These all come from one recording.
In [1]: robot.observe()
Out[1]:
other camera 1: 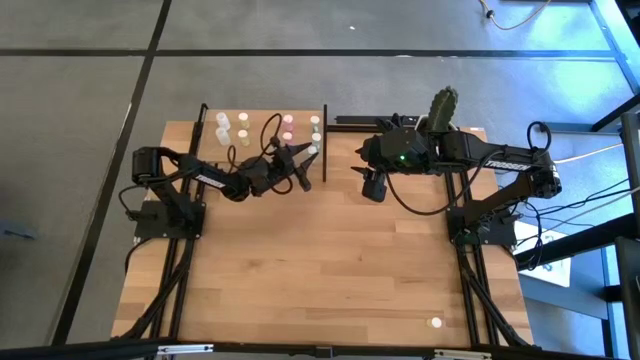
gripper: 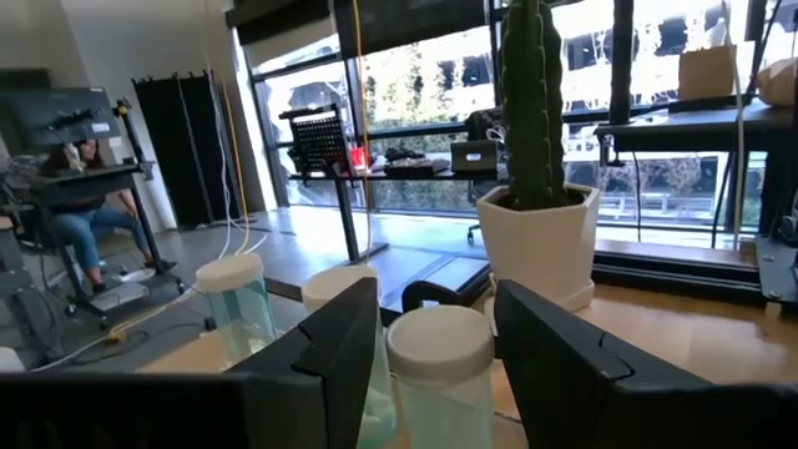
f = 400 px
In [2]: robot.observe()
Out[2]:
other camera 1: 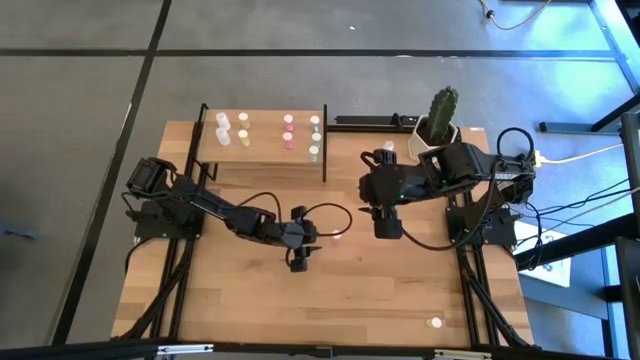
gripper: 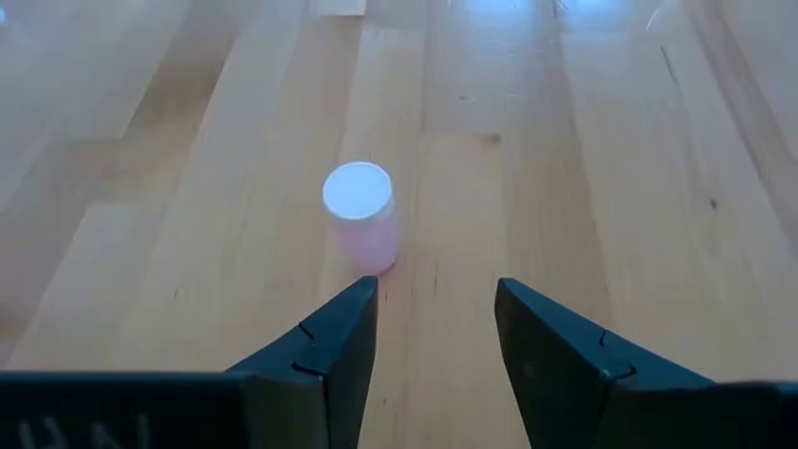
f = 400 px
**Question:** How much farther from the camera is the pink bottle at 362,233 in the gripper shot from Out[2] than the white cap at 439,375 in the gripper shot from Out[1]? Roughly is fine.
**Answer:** 7 centimetres

